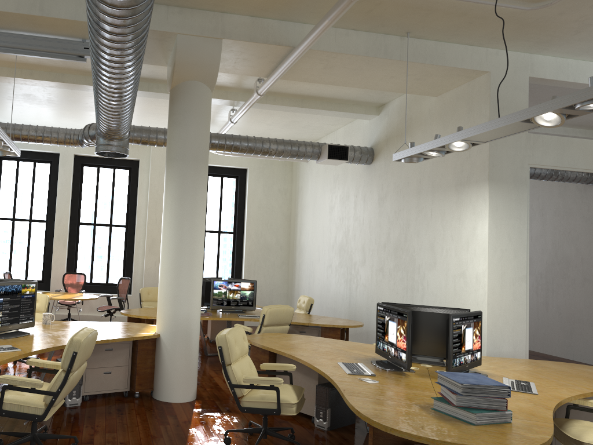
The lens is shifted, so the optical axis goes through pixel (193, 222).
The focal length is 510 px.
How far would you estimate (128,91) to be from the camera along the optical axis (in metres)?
5.45

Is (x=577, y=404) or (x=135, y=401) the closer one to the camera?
(x=577, y=404)

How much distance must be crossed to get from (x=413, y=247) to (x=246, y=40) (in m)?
4.12

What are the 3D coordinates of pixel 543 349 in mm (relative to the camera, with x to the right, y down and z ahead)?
(7408, 2694, 10883)

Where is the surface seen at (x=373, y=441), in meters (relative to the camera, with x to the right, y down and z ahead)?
(1.18, 1.44, 3.37)

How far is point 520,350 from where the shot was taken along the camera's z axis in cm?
624

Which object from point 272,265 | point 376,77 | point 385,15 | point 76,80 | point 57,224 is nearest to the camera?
point 385,15

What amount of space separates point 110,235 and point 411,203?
23.6 feet

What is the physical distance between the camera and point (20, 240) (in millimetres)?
17697

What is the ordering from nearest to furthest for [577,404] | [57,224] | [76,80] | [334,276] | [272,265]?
[577,404] < [76,80] < [334,276] < [57,224] < [272,265]

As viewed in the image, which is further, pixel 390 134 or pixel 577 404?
pixel 390 134

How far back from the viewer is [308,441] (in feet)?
15.6

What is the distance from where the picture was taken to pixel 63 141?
8893mm

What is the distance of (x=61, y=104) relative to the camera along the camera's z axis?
9916mm

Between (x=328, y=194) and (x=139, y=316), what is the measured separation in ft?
17.5

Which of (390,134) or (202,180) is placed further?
(390,134)

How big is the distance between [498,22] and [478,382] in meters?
4.40

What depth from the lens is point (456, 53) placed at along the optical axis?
6.32 m

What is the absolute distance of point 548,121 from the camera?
4054 mm

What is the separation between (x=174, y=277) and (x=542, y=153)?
16.0 ft

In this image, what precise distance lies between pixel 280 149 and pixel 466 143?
158 inches

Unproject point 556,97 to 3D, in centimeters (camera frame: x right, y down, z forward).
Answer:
(286, -99, 406)

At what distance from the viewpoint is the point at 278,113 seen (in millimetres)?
9763
